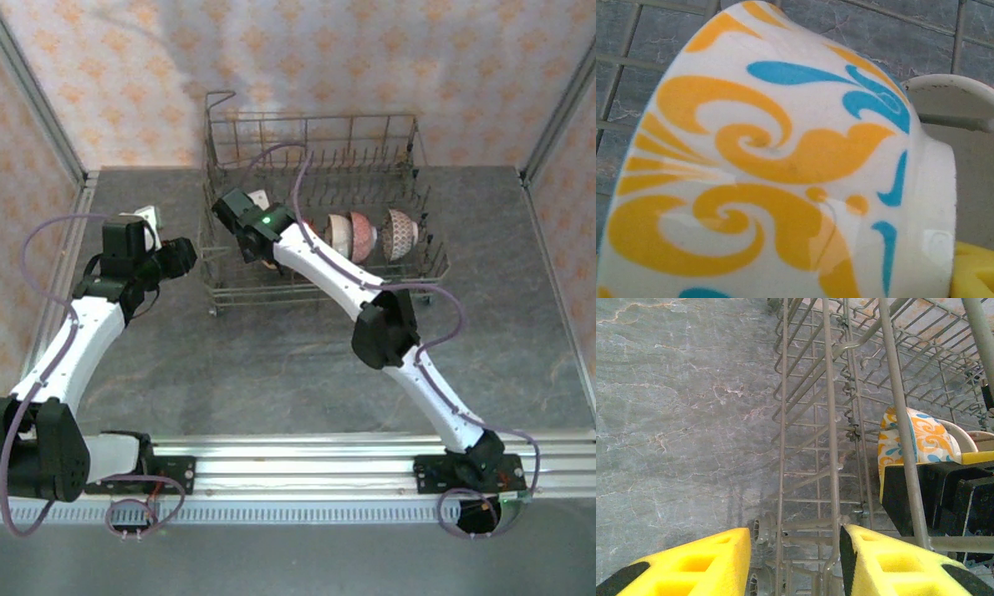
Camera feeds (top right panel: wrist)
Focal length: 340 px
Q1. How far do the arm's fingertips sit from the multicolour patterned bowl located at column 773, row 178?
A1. About 2in straight-line.

